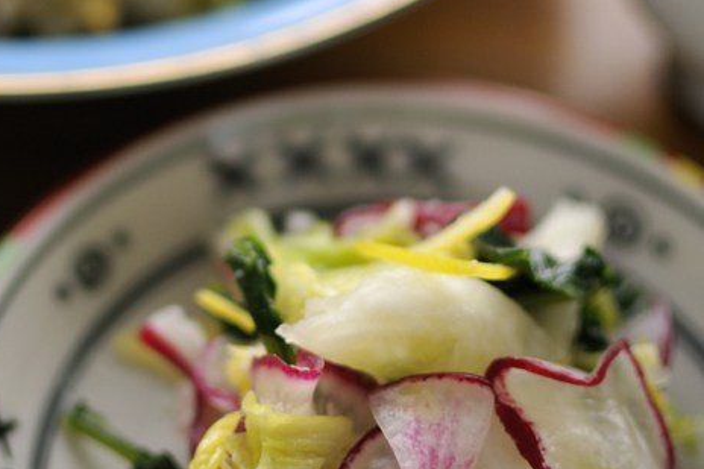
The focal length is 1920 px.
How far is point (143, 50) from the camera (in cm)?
36.2
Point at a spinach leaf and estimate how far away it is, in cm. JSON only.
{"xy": [566, 284], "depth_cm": 30.9}
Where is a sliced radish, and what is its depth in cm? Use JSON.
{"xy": [589, 436], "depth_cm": 29.4}
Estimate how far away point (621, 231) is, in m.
0.351
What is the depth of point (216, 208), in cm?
36.0
